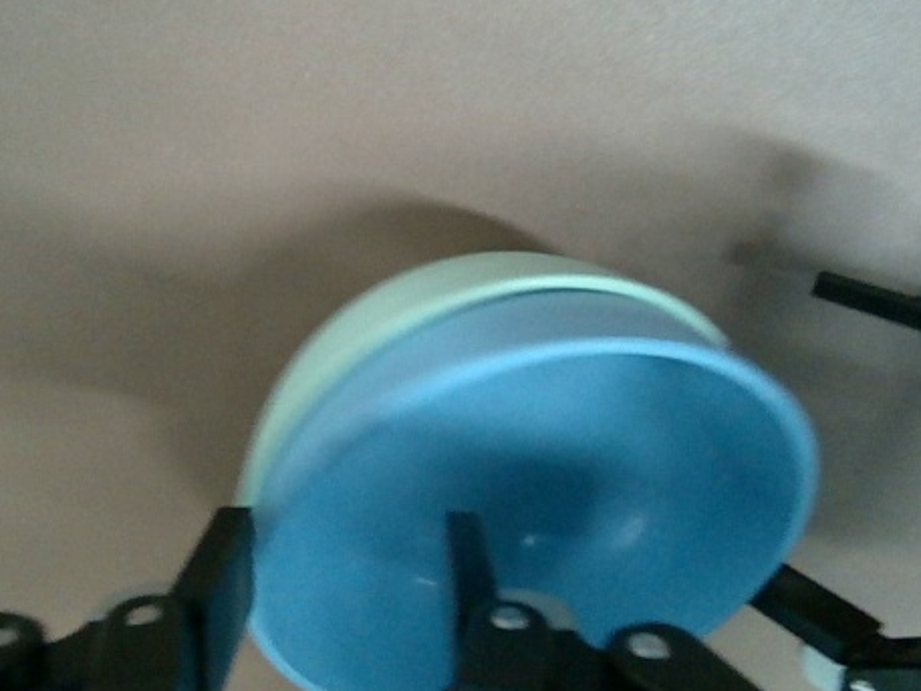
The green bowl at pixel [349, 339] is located 51 millimeters from the end effector's fingertips.
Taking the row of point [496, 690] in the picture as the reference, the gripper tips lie above it.
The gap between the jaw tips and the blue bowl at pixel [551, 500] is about 76 millimeters.
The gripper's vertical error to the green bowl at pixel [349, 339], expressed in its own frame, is 50 millimeters up.
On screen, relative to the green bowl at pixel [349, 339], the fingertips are lower.
